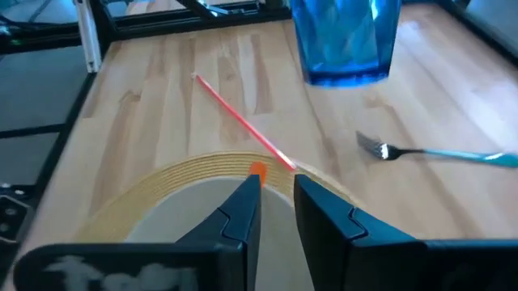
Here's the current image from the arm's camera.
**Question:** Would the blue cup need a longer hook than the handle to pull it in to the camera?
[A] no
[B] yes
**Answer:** A

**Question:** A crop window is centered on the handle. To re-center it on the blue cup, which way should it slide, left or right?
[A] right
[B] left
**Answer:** B

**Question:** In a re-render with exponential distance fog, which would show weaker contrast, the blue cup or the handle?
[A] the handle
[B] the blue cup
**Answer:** A

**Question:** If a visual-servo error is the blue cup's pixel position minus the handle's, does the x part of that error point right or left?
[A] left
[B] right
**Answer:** A

